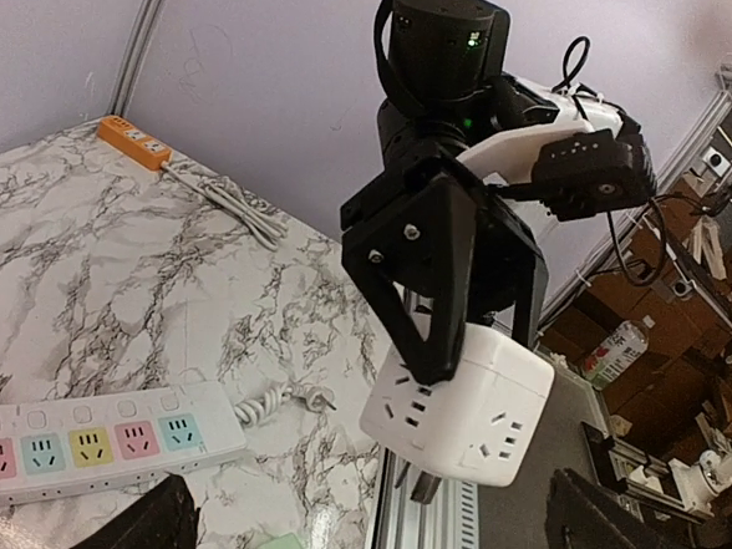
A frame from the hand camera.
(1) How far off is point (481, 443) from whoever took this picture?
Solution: Roughly 14.2 cm.
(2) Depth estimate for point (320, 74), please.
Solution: Roughly 69.1 cm.
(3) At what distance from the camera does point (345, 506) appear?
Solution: Roughly 38.8 cm.
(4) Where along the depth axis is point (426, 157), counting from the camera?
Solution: Roughly 17.4 cm.
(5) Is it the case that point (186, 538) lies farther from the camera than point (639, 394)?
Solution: No.
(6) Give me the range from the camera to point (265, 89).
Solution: Roughly 71.4 cm.
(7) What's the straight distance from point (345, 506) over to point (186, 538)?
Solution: Roughly 34.9 cm.
